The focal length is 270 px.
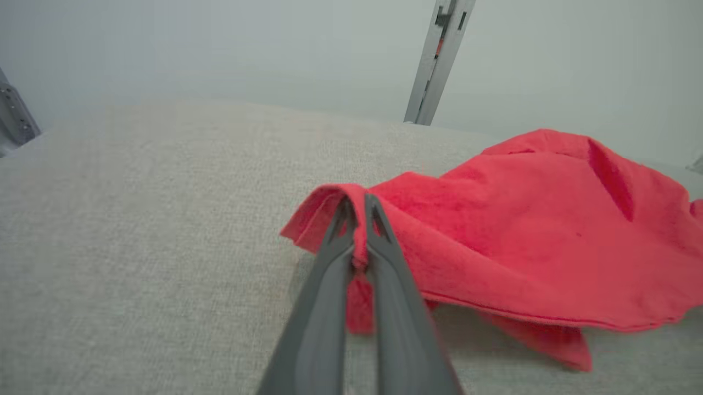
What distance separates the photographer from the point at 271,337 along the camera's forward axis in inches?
5.63

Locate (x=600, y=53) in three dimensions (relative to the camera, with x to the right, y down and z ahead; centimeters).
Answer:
(58.0, -31.2, 60.5)

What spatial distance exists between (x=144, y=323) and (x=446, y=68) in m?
0.677

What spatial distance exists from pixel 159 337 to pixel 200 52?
624 mm

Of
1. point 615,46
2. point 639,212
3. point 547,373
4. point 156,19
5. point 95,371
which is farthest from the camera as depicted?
point 615,46

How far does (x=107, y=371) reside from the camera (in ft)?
0.393

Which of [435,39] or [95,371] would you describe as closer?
[95,371]

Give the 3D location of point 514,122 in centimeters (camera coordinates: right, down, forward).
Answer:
(42.7, -16.9, 70.3)

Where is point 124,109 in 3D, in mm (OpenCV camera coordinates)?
(-277, -91, 311)

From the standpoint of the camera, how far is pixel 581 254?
182 millimetres

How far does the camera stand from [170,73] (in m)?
0.599

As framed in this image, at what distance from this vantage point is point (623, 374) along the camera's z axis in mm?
150

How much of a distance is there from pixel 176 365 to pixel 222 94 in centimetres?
63.4

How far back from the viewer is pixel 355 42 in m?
0.576

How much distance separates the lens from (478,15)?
55.0cm

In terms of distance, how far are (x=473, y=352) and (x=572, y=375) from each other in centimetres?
6.1

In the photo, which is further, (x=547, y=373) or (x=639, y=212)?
(x=639, y=212)

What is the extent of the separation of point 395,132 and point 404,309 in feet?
1.014

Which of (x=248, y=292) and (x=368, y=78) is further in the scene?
(x=368, y=78)

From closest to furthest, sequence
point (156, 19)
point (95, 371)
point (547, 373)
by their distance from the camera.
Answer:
point (95, 371) < point (547, 373) < point (156, 19)

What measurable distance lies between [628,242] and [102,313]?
36.4 cm

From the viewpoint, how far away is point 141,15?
526 millimetres

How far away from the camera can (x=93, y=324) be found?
0.437 feet
